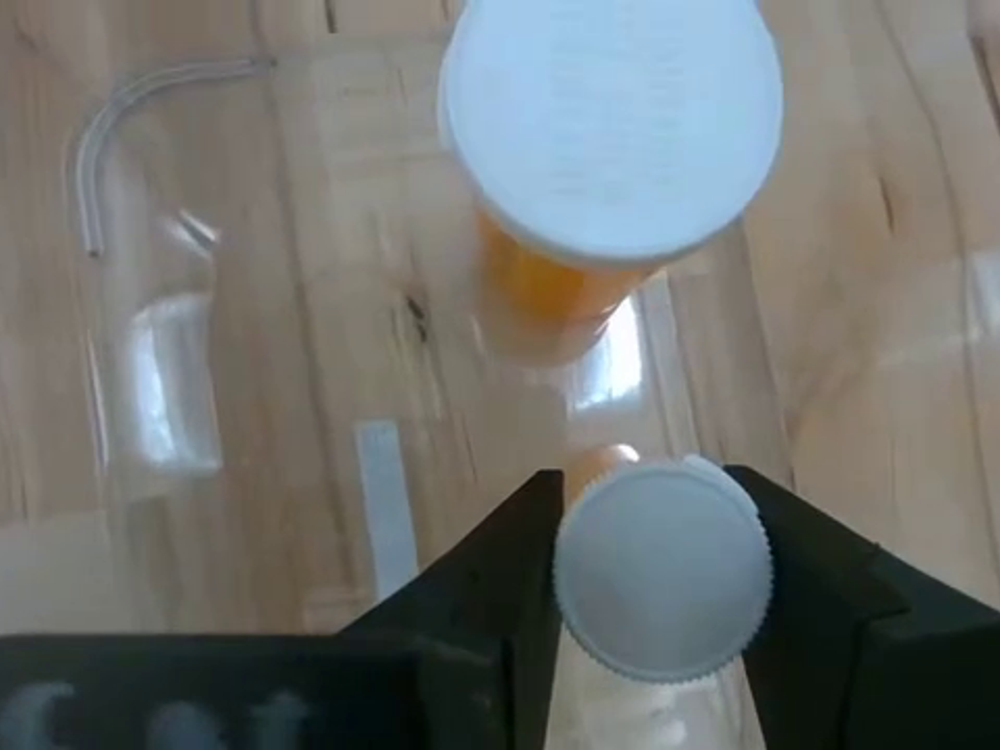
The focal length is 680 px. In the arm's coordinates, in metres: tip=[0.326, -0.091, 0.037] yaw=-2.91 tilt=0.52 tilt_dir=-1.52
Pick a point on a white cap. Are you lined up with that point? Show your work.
White cap: at (661, 567)
Spot straight below the gripper: (619, 493)
Offset right in the image ~ 0.000 m
Offset up in the image ~ -0.009 m
Image right, in the arm's axes = (cos(yaw), sin(yaw)) = (cos(-2.91), sin(-2.91)) = (-0.973, -0.230)
Image up, in the arm's axes = (-sin(yaw), cos(yaw)) = (0.230, -0.973)
Move = offset right * image right + offset up * image up = 0.000 * (-0.973, -0.230) + (-0.009) * (0.230, -0.973) = (-0.002, 0.009) m
New position = tip + move = (0.326, -0.091) + (-0.002, 0.009) = (0.324, -0.082) m
Length of the move = sqrt((-0.002)**2 + 0.009**2) = 0.009 m
Lined up (within 0.02 m)? 0.009 < 0.02, so yes
